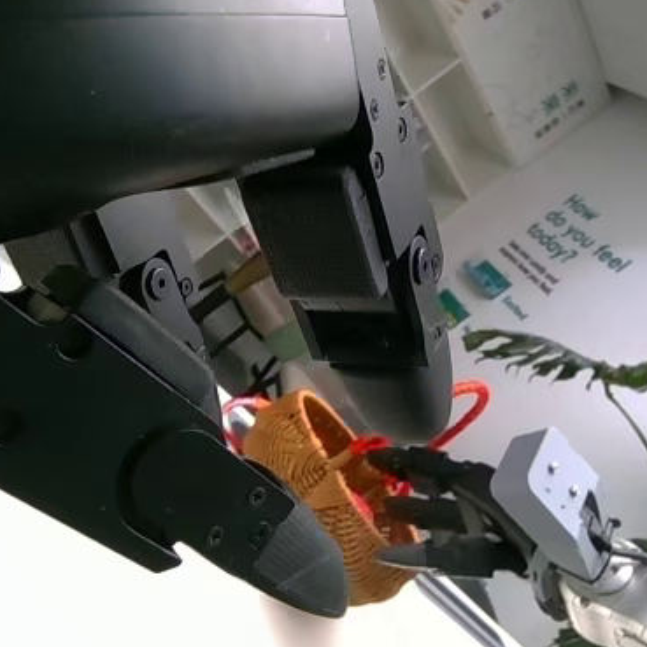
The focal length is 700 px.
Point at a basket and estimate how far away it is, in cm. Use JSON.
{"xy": [298, 437], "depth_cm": 54.5}
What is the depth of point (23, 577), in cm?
30.6
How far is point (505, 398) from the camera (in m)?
3.35
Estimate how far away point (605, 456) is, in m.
2.94
